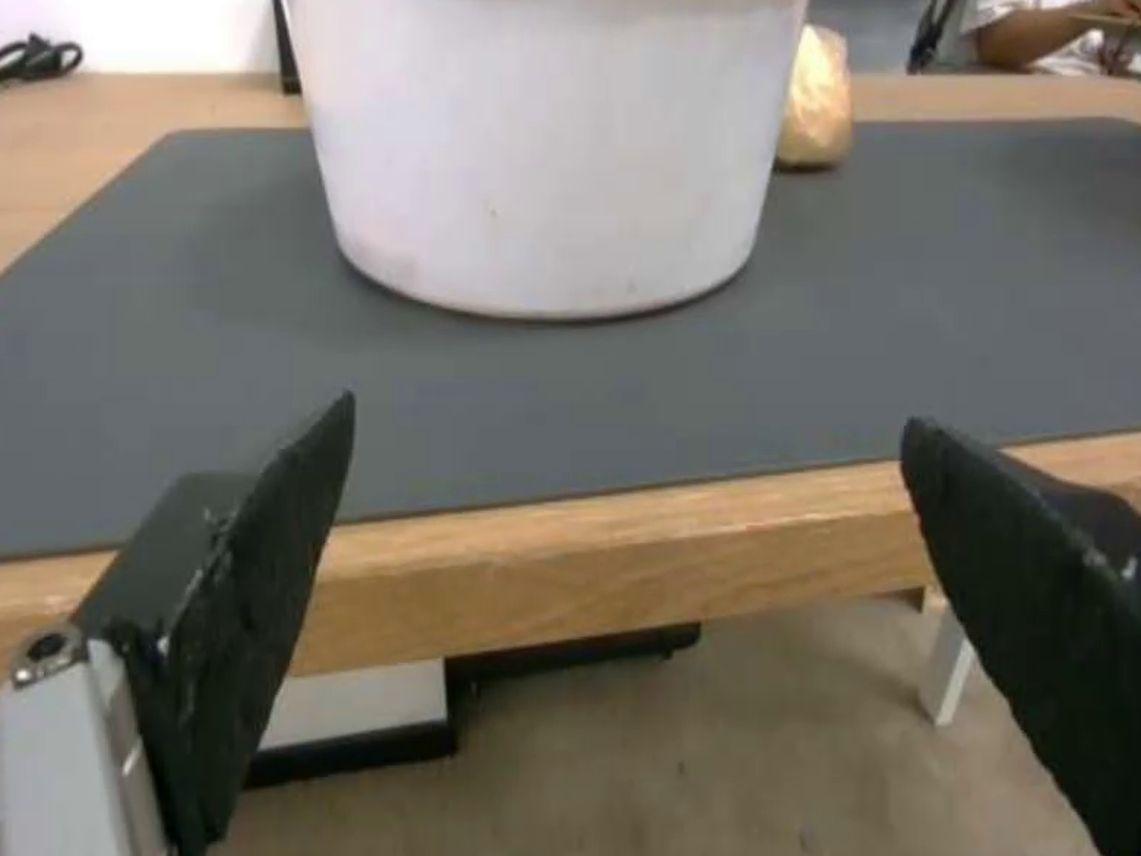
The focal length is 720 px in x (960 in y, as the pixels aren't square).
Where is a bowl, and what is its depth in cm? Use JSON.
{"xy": [541, 114], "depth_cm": 23.6}
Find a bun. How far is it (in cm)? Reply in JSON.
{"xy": [815, 97], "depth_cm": 44.8}
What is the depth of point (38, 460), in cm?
19.9
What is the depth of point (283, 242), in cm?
34.0
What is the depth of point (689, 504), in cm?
20.6
